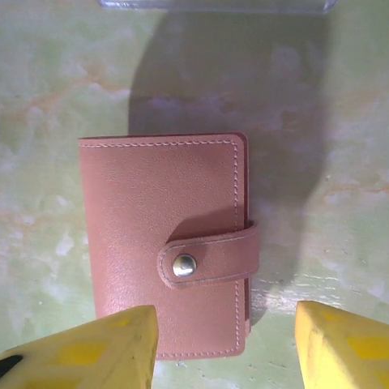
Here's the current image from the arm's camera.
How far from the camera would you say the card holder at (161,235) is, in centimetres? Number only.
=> 13.4
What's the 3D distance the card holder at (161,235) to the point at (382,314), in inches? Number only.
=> 4.5
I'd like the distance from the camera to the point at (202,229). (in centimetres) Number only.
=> 13.2
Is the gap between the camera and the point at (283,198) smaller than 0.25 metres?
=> yes
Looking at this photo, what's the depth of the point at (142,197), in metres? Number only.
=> 0.132
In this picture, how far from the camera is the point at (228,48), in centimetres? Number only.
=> 14.2
